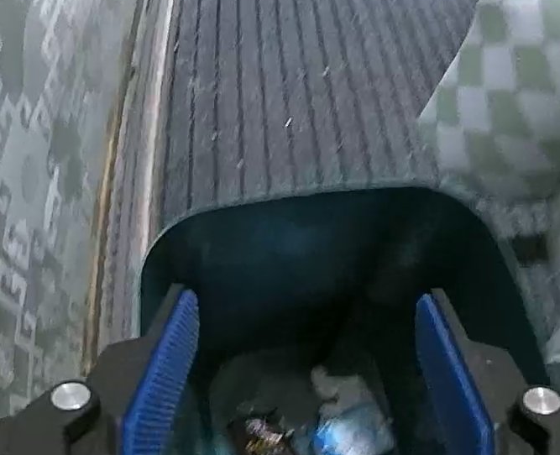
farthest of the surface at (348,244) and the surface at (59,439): surface at (348,244)
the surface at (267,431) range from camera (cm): 48.6
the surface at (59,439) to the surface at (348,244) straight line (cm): 30.7
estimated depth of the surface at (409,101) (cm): 73.9
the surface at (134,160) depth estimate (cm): 56.0
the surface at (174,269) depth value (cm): 31.9
